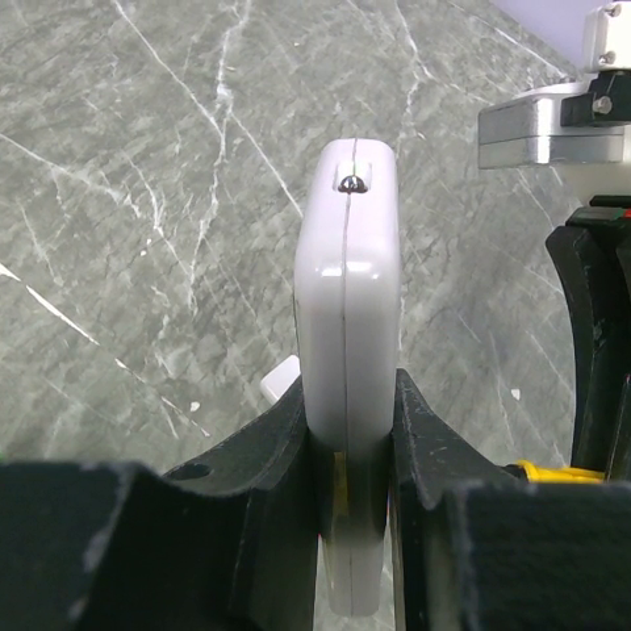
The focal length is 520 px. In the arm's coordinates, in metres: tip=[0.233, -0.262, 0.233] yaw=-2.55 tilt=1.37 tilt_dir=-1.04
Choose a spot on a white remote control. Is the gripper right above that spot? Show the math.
White remote control: pixel (347, 272)
Where the gripper would land: (281, 492)
Error right in the image ≈ -0.020 m (measured parallel to the ground, though from here the point appears right of the landing spot)
Error up in the image ≈ -0.012 m (measured parallel to the ground, though from here the point appears above the landing spot)
Image right, in the arm's axes = (cos(yaw), sin(yaw)) = (cos(-2.55), sin(-2.55)) = (-0.830, -0.558)
Image up, in the arm's axes = (-sin(yaw), cos(yaw)) = (0.558, -0.830)
Move = error right × image right + error up × image up = -0.020 × (-0.830, -0.558) + (-0.012) × (0.558, -0.830) = (0.010, 0.021) m
Target = tip + move = (0.233, -0.262) + (0.010, 0.021) = (0.243, -0.241) m
Length of the move = √(0.010² + 0.021²) = 0.023 m
Lined up (within 0.02 m)? 0.023 ≥ 0.02, so no
